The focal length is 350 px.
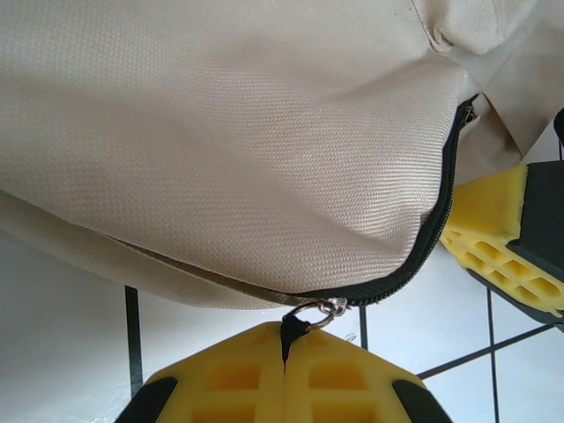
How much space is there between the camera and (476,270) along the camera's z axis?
0.165 meters

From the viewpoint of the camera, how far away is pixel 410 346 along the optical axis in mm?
178

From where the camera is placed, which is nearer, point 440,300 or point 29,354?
point 29,354

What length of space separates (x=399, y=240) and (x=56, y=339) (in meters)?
0.109

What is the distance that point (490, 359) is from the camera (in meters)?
0.209

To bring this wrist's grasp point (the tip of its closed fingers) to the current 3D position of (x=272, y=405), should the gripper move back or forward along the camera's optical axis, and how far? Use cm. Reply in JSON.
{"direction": "back", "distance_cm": 3.7}

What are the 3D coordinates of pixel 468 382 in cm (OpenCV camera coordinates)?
(10.8, 9.7, 19.8)

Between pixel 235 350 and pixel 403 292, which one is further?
pixel 403 292

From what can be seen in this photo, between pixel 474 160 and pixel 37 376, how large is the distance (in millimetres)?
225

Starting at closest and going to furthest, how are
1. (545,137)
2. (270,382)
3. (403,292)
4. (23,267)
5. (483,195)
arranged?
(270,382)
(23,267)
(483,195)
(403,292)
(545,137)

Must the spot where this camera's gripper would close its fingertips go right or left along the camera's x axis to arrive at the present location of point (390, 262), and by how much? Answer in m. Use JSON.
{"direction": "right", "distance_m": 0.028}

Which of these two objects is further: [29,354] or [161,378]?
[29,354]

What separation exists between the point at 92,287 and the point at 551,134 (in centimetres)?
30.6

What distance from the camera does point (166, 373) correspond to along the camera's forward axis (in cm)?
6.6

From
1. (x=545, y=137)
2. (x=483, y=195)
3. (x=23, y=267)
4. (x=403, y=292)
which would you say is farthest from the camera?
(x=545, y=137)

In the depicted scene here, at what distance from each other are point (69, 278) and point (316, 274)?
0.082 m

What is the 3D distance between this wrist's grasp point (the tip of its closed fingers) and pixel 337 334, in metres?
0.071

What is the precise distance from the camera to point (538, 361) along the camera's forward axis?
0.234 m

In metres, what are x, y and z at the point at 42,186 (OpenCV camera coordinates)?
(-0.053, -0.006, 0.076)

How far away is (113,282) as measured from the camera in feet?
0.379

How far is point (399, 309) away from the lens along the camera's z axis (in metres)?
0.176

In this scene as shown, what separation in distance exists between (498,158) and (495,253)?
0.092 meters

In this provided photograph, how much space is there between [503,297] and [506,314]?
0.222ft

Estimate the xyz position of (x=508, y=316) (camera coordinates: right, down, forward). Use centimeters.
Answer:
(14.5, 6.6, 22.0)

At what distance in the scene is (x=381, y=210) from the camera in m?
0.103

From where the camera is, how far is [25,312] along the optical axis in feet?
0.341

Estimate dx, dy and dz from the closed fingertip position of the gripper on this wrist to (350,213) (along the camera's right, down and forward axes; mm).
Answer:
(18, -34, 4)
